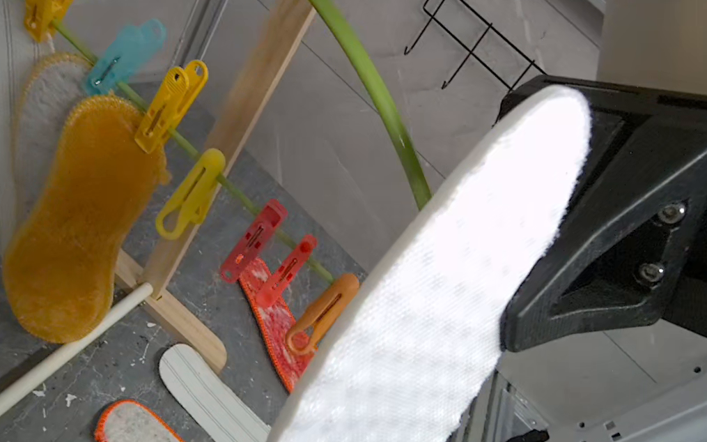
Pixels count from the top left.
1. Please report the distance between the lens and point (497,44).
About 71 centimetres
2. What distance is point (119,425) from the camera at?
About 37 centimetres
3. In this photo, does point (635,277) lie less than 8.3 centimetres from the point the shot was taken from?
No
